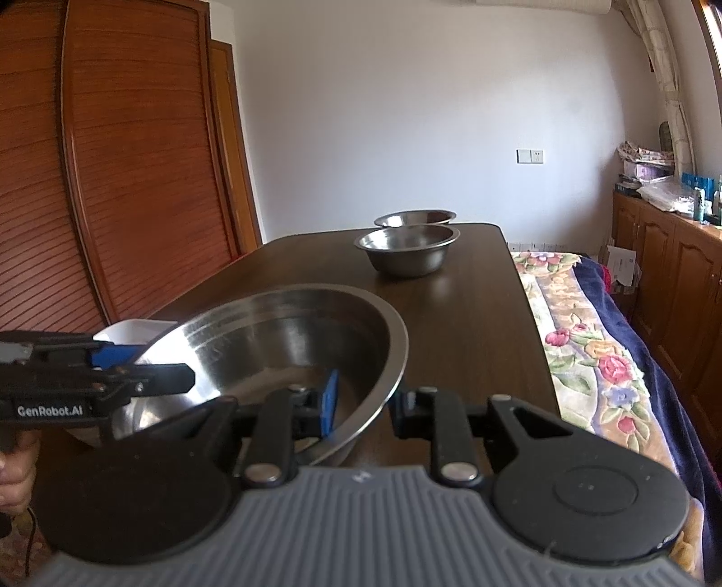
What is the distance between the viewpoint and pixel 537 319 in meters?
0.800

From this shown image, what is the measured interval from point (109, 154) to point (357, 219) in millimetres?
1518

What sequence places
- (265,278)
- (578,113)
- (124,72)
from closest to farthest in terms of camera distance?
(265,278)
(124,72)
(578,113)

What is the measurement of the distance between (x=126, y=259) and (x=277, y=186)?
4.710ft

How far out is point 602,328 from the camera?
2.300 ft

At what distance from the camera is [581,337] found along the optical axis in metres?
0.690

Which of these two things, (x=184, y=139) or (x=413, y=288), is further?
(x=184, y=139)

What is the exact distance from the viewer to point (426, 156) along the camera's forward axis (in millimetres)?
1763

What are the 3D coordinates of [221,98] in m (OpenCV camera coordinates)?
(-0.903, -1.256, 1.647)

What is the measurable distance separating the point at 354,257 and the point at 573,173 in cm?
171.1

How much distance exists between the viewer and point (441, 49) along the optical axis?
1.454 m

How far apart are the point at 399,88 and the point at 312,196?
2.875 feet

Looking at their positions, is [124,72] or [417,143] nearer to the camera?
[124,72]

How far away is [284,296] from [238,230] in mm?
1250

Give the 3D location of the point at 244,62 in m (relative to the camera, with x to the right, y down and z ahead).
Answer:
(-0.837, -1.628, 1.744)

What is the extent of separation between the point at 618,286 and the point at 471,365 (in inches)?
65.80

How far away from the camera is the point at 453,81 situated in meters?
1.528

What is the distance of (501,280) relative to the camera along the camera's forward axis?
356 millimetres

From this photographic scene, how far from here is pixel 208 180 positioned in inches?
45.22

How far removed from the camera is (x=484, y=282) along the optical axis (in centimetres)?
35.7

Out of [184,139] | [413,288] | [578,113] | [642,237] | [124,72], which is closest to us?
[413,288]

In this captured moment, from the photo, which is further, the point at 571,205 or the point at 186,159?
the point at 571,205

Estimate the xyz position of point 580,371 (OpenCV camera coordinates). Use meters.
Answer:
(0.454, 0.151, 0.593)
